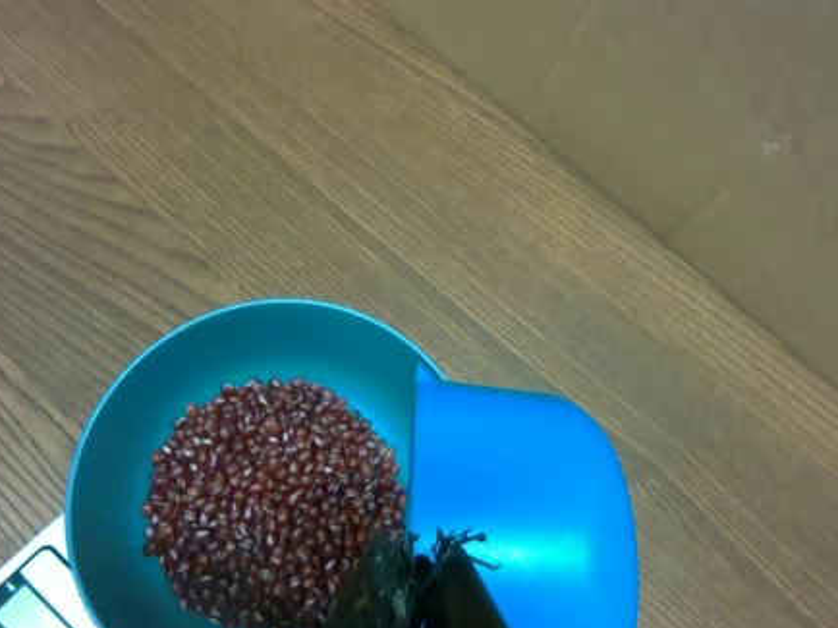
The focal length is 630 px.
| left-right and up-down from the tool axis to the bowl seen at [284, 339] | left by 72 mm, down by 53 mm |
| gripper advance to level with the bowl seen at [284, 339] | 206 mm |
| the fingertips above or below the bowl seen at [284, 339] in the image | below |
